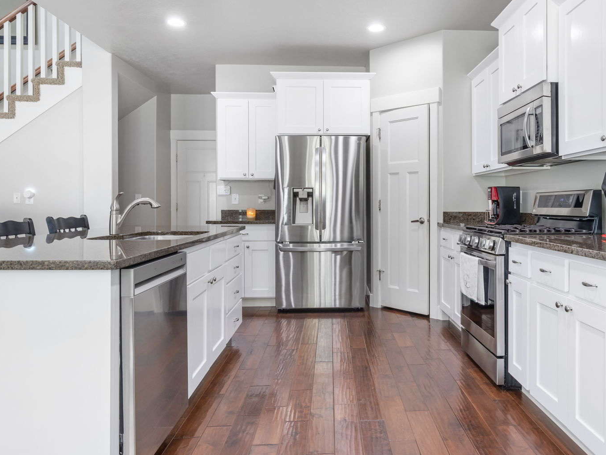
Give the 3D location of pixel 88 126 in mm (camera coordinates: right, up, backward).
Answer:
(-2293, 1100, -5160)

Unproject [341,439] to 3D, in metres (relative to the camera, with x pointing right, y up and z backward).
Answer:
(0.18, -0.94, -2.01)

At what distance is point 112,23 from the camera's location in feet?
14.2

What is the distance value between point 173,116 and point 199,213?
1526 millimetres

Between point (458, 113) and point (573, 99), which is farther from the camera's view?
point (458, 113)

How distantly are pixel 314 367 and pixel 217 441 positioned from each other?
0.96 meters

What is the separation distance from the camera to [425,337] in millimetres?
3502

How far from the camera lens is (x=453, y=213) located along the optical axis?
4.05m

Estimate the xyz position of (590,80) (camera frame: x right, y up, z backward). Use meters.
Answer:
(1.39, 0.71, -1.98)

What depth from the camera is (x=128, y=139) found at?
6.59 m

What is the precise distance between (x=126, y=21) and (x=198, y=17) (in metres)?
0.69

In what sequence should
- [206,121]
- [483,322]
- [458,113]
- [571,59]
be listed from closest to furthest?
1. [571,59]
2. [483,322]
3. [458,113]
4. [206,121]

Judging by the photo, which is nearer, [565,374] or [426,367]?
[565,374]

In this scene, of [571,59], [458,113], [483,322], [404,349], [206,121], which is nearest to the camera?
[571,59]

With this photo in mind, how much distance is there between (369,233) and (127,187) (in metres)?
3.69

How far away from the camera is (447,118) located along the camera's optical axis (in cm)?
401

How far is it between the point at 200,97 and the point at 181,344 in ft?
18.2

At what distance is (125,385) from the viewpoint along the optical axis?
1664mm

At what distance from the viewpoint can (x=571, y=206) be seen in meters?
2.60

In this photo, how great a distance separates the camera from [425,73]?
419 centimetres

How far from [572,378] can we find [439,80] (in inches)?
121

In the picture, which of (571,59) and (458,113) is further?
(458,113)

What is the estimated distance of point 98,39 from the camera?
4.80 meters
